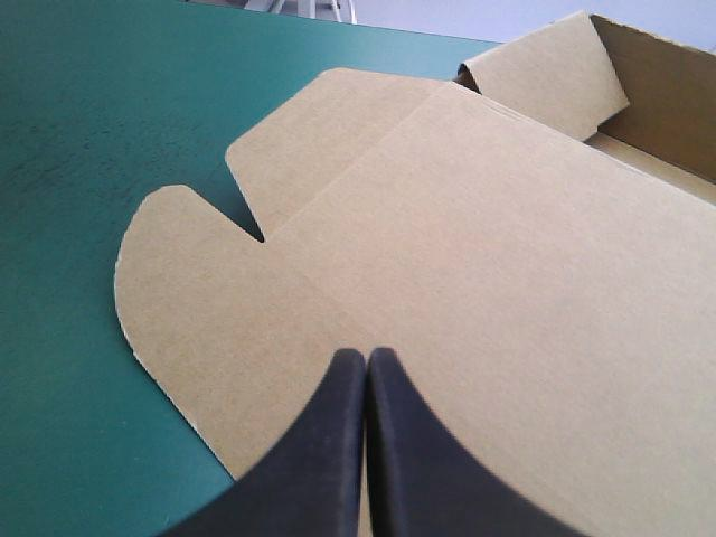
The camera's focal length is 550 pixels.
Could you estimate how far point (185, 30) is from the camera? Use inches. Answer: 25.2
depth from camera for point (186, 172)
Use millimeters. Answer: 450
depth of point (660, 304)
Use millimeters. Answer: 283
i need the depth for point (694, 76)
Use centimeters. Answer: 47.5
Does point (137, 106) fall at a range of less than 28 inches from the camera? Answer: Yes
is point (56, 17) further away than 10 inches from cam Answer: Yes
